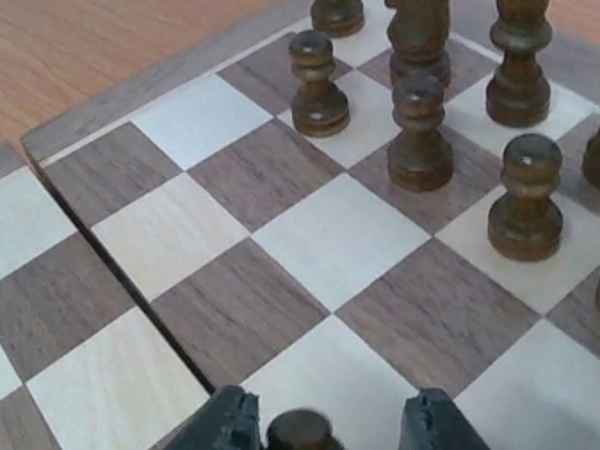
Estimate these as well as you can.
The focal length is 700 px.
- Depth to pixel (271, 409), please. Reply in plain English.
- Relative to the camera, pixel (271, 409) sits at a depth of 13.6 cm.
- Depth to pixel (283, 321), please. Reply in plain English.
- Relative to the camera, pixel (283, 321) sits at a depth of 14.9 cm.
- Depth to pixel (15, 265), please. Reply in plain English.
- Relative to the camera, pixel (15, 265) sits at a depth of 17.0 cm.
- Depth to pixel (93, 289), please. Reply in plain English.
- Relative to the camera, pixel (93, 289) sits at a depth of 16.2 cm.
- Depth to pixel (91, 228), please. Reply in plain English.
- Relative to the camera, pixel (91, 228) sits at a depth of 17.5 cm.
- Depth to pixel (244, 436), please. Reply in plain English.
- Relative to the camera, pixel (244, 436) sits at a depth of 8.7 cm.
